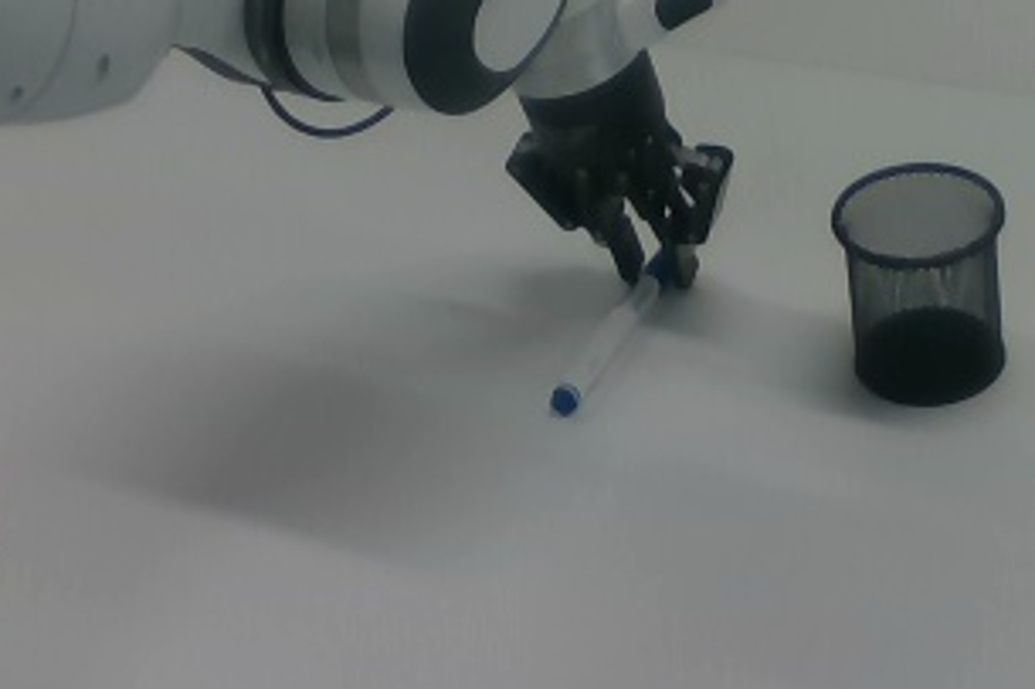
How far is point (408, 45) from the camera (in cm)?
93.0
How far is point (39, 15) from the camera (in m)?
0.72
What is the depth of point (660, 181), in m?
1.14
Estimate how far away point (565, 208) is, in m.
1.19
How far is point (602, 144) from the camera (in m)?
1.09
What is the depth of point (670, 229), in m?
1.16
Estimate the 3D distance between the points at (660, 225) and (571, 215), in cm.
5.8
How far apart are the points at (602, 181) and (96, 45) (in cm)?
44.6
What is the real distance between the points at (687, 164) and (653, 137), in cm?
2.7
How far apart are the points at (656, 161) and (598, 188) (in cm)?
5.1
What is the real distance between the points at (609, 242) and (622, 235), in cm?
1.2
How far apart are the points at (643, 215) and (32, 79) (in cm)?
47.1
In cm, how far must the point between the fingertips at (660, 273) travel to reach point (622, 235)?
3.4
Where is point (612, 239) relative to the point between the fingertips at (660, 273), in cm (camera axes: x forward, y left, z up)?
-2.1, 2.8, 2.1
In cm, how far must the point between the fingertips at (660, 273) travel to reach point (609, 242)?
4.1
